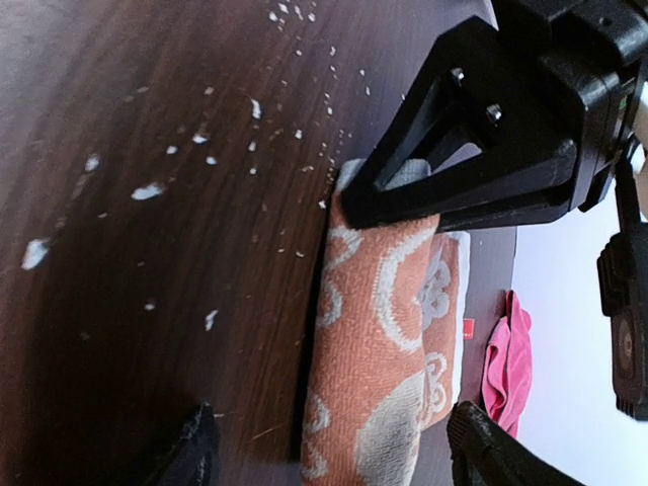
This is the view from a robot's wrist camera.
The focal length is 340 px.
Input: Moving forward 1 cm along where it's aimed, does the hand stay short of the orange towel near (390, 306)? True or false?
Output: True
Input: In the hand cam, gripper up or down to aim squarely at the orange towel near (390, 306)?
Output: Up
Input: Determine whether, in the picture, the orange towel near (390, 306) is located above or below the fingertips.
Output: Above
